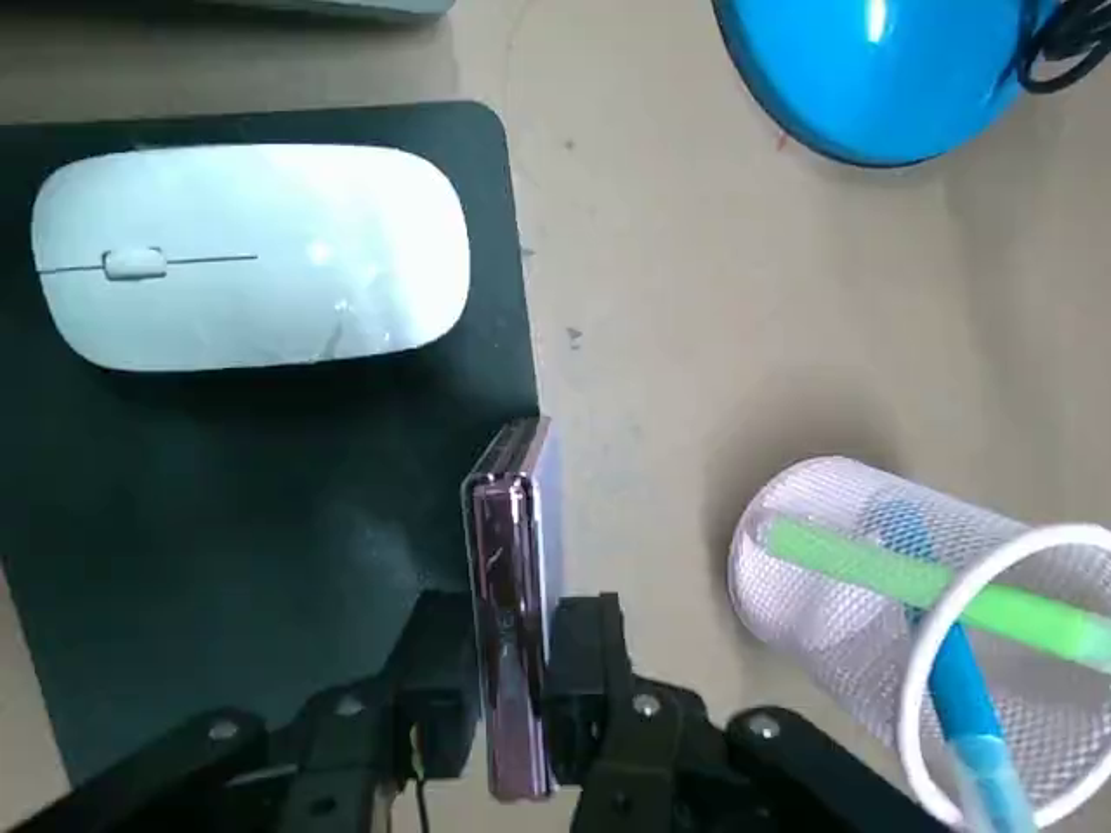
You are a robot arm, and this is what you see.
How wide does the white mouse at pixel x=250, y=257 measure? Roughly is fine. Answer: Maybe 6 cm.
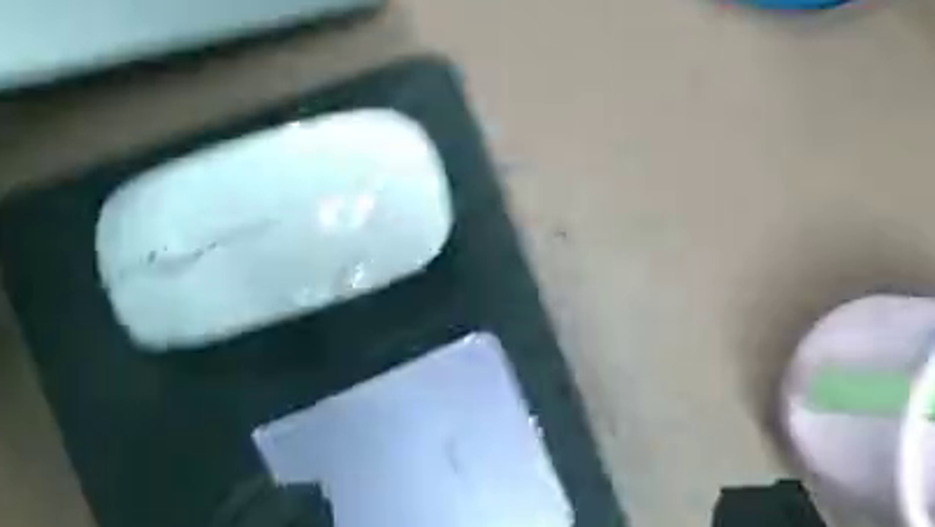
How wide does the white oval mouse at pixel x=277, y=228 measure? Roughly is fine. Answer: Maybe 6 cm.
